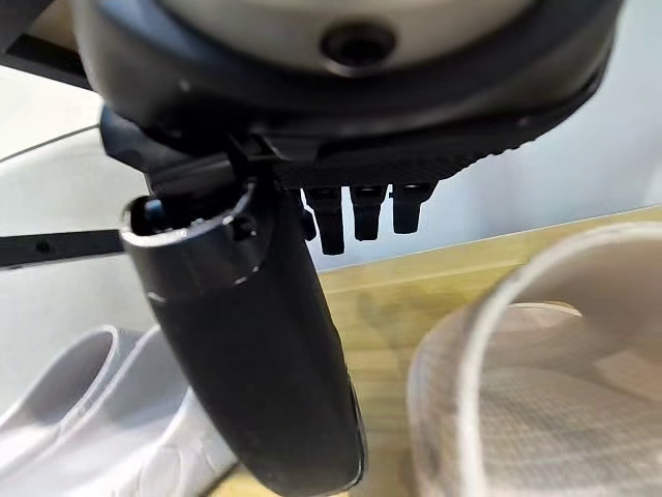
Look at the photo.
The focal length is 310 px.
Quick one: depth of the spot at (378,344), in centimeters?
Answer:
25.6 centimeters
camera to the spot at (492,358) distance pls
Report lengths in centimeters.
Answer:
18.1 centimeters
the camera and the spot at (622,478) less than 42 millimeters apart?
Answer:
no
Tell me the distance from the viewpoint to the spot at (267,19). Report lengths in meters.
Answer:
0.038 meters
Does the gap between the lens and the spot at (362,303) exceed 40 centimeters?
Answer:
no
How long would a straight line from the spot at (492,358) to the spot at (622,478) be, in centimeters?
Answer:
7.9 centimeters
